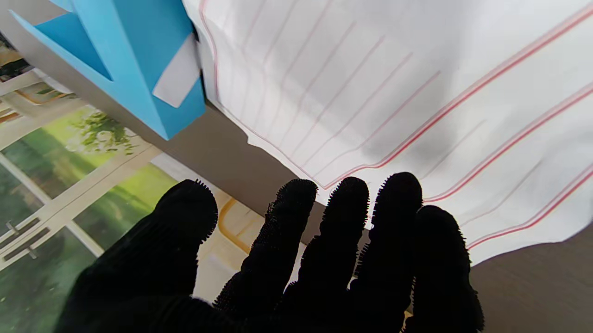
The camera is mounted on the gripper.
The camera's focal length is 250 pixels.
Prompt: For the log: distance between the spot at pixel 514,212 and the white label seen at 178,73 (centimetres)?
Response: Looks like 26.3 cm.

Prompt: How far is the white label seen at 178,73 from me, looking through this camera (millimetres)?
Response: Estimated at 218 mm.

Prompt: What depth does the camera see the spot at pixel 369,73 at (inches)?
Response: About 5.4 in from the camera.

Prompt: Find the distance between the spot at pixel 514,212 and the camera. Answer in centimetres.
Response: The camera is 14.7 cm from the spot at pixel 514,212.

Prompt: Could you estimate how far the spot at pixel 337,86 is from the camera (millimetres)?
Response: Estimated at 156 mm.

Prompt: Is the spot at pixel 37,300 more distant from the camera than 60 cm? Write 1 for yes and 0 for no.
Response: 0

